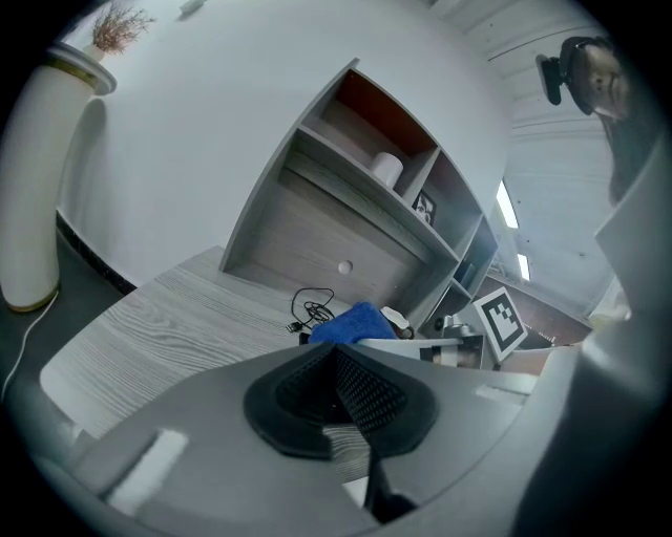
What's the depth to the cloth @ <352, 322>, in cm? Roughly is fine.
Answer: 18cm.
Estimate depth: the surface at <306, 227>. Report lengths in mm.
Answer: 445mm.
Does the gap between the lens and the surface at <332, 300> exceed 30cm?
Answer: Yes.
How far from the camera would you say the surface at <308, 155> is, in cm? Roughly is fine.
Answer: 36cm.
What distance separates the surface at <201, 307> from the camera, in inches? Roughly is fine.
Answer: 7in.
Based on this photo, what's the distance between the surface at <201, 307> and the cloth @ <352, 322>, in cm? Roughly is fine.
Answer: 21cm.
